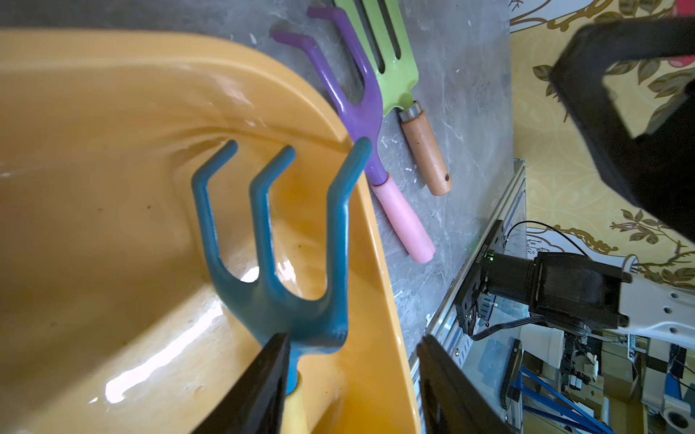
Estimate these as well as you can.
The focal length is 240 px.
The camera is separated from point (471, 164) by 351 millimetres.
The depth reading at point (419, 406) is 255 millimetres.
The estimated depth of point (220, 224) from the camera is 121 millimetres.
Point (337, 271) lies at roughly 79 millimetres from the camera.
